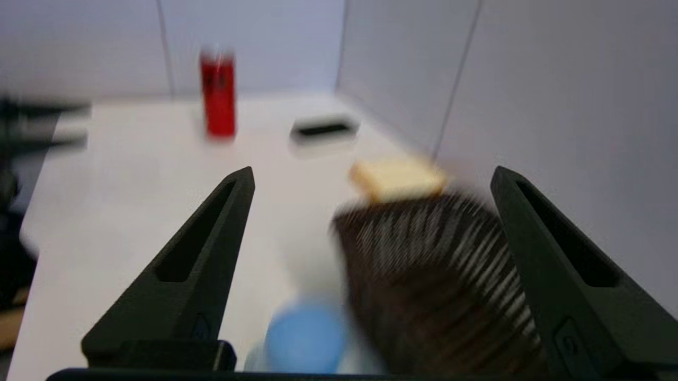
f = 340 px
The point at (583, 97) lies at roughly 15.2 inches from the camera.
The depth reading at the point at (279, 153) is 26.7 inches.
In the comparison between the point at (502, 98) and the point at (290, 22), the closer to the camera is the point at (502, 98).
